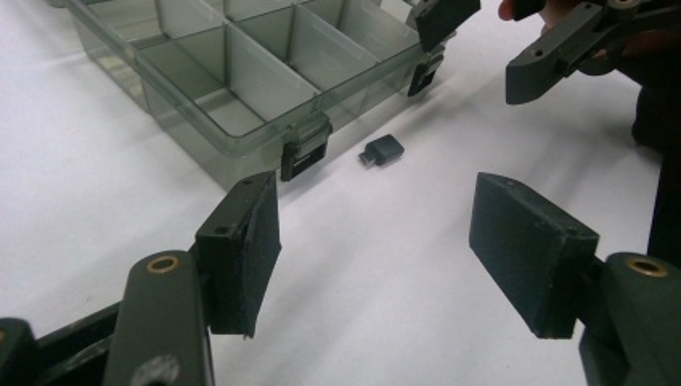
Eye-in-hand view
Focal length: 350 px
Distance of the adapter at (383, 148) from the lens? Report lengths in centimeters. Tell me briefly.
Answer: The z-distance from the camera to the adapter at (383, 148) is 19.7 cm.
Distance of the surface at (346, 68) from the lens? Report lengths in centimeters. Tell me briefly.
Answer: The z-distance from the camera to the surface at (346, 68) is 20.2 cm.
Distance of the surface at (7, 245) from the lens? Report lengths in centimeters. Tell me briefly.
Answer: The z-distance from the camera to the surface at (7, 245) is 12.8 cm.
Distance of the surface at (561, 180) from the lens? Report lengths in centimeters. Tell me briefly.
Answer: The z-distance from the camera to the surface at (561, 180) is 23.6 cm.
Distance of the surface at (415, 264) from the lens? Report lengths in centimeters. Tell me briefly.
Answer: The z-distance from the camera to the surface at (415, 264) is 16.7 cm.
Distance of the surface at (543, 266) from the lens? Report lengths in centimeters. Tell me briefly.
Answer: The z-distance from the camera to the surface at (543, 266) is 6.0 cm.
